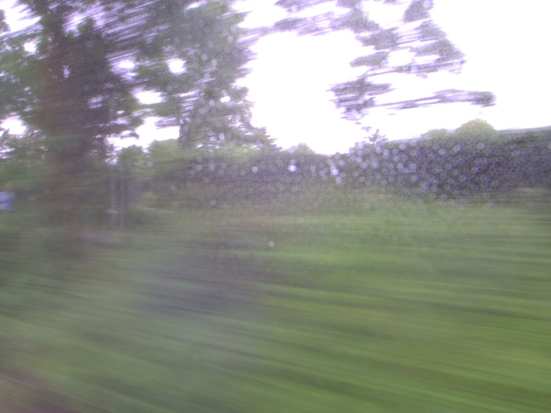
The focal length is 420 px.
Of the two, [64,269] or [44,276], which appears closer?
[44,276]

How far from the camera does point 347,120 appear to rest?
550 inches

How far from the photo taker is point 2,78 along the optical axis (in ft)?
14.3

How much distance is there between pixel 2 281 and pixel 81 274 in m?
0.87

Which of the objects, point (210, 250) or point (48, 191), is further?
point (48, 191)

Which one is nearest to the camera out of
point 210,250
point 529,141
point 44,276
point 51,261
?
point 210,250

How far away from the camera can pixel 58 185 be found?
15.7 feet

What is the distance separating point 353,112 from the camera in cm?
1274

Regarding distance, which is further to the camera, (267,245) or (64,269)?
(64,269)

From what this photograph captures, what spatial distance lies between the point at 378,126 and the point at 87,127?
10345 millimetres

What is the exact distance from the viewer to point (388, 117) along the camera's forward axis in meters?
13.7

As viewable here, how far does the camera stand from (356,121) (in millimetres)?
12792

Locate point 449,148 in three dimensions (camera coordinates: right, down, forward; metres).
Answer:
(3.71, -1.20, 9.21)

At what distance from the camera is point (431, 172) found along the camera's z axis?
9472 millimetres

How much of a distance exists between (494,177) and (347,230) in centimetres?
818

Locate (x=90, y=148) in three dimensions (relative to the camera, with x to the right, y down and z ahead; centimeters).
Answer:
(-213, -64, 476)

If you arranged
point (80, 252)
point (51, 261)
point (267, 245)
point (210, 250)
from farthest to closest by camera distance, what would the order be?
1. point (51, 261)
2. point (80, 252)
3. point (267, 245)
4. point (210, 250)

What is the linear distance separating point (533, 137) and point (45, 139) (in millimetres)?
9006

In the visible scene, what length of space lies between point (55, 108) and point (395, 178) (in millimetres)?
7570

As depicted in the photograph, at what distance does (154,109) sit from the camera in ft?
46.4

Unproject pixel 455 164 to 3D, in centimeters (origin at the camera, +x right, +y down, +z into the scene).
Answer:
(385, -87, 923)

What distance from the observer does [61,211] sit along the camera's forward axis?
4.77 metres

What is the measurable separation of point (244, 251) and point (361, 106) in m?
9.91
